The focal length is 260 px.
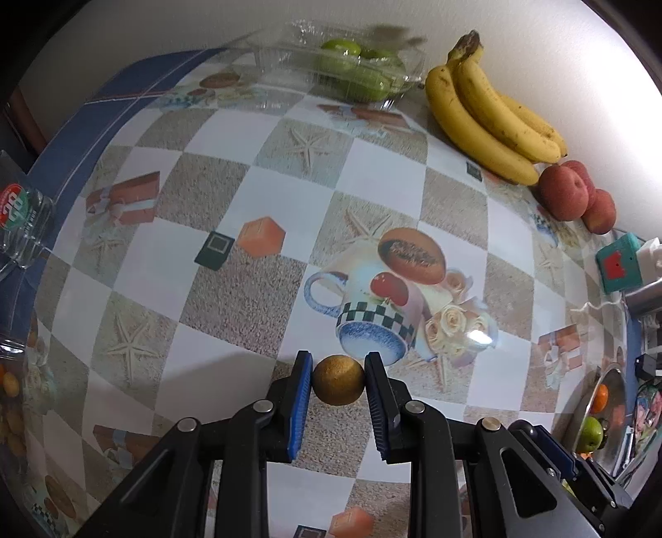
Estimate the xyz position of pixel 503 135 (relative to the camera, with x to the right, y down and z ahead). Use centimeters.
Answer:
(17.0, -15.8, 17.9)

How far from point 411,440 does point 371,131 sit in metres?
0.230

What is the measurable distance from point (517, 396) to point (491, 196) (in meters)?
0.184

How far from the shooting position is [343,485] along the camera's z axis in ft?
0.405

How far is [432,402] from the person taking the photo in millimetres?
146

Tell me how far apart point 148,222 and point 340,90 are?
8.74 inches

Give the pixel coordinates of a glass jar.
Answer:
(21,224)

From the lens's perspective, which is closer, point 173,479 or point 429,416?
point 173,479

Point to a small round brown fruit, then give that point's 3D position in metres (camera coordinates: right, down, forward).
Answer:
(338, 380), at (0.001, 0.039, 0.108)

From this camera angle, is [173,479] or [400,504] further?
[400,504]

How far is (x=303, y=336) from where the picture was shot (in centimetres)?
14.5

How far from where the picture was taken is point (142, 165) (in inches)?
5.94

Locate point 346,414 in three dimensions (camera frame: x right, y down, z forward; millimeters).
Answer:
(7, 72, 137)

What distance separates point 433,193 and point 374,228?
67 millimetres

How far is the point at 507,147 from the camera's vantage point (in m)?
0.190

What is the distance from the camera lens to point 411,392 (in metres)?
0.146

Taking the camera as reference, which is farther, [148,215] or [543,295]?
[543,295]

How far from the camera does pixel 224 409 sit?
0.413 feet

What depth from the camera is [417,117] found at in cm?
22.2
